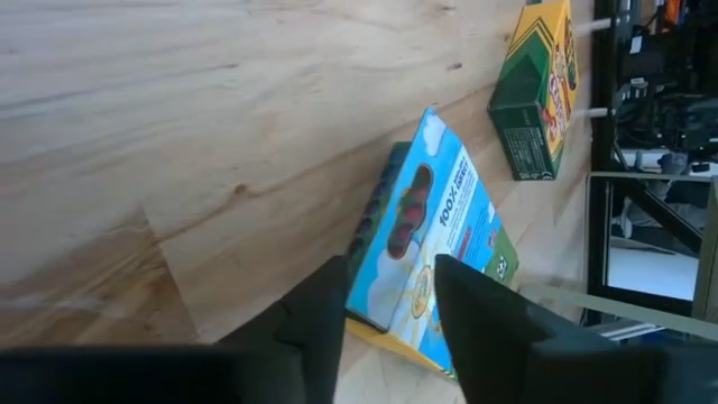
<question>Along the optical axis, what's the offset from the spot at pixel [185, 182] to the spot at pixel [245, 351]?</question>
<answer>Approximately -5.1 centimeters.</answer>
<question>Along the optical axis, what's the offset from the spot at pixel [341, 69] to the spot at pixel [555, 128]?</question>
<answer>Approximately 11.2 centimeters.</answer>
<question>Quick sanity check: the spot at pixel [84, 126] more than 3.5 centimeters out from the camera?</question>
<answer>Yes.</answer>
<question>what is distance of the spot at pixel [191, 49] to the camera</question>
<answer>Approximately 8.4 centimeters.</answer>
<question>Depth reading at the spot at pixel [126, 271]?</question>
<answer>Approximately 7.7 centimeters.</answer>
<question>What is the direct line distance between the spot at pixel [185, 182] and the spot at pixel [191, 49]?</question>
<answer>Approximately 3.1 centimeters.</answer>
